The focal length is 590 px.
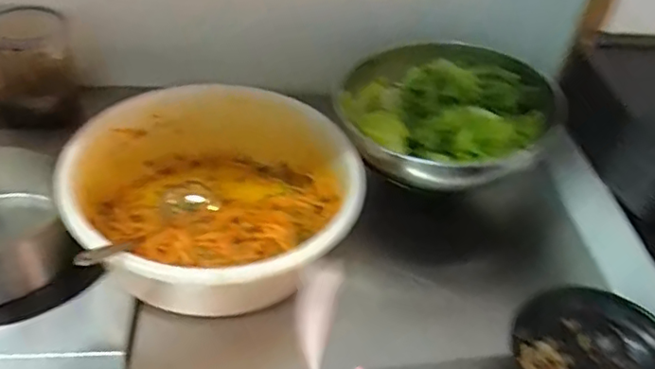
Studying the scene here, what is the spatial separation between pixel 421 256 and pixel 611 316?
36.8cm

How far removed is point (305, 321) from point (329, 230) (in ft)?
0.919

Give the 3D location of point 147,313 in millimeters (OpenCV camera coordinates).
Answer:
(-215, 154, 705)

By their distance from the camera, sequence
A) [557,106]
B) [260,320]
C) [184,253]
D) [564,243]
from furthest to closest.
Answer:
[564,243] > [557,106] > [260,320] > [184,253]

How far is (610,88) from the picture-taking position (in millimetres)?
761

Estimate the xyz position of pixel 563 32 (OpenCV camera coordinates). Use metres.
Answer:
(0.375, -0.241, 0.938)

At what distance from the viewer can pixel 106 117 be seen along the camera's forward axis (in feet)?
2.583

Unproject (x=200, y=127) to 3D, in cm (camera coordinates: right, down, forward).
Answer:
(-19.0, -8.6, 88.4)

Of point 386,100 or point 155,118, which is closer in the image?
point 155,118

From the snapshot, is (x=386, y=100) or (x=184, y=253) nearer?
(x=184, y=253)

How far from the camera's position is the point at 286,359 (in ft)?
2.295

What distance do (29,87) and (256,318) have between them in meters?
0.555

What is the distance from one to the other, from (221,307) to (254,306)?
38 millimetres

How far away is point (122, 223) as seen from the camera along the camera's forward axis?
2.472ft

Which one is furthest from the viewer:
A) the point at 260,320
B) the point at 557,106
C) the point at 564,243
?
the point at 564,243

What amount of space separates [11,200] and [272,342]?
0.426 m

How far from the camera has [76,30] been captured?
0.919 m

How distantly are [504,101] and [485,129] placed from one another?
166 millimetres

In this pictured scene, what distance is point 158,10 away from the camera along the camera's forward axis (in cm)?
105.3

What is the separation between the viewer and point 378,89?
0.943 m

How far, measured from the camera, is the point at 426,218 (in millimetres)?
1006

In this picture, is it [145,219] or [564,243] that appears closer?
[145,219]

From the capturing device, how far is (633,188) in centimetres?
77.2
